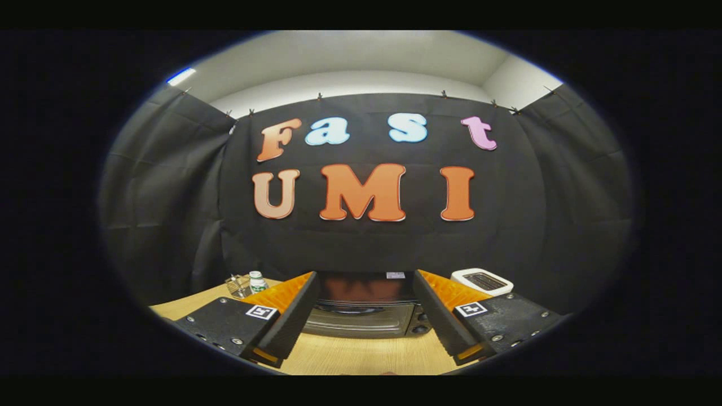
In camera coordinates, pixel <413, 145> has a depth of 74.0 centimeters.
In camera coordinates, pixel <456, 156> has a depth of 71.9 centimeters.
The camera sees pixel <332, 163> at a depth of 77.3 centimeters.
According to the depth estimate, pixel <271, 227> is 80.4 centimeters from the camera.
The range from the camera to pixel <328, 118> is 78.3 centimeters.
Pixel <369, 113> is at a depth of 76.4 centimeters.
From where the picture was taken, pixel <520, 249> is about 67.0 centimeters away.
